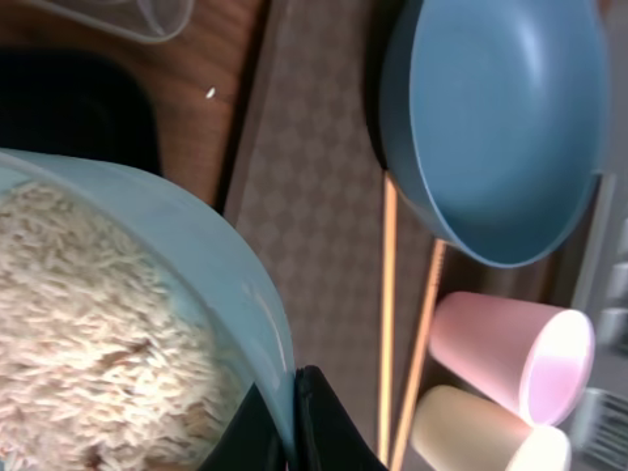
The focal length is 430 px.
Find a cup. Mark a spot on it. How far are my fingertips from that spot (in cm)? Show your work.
Where the fingertips would meet: at (281, 386), depth ~ 9.5 cm
Cup: at (513, 344), depth ~ 25.4 cm
Forward = object depth - fingertip depth = 25.4 - 9.5 = 15.9 cm
Right of the fingertips ~ 13.7 cm
Down from the fingertips ~ 3.1 cm
Distance = sqrt(forward**2 + right**2 + down**2) = sqrt(15.9**2 + 13.7**2 + 3.1**2) = 21.2 cm
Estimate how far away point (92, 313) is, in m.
0.111
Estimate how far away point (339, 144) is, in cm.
25.4
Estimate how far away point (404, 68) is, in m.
0.210
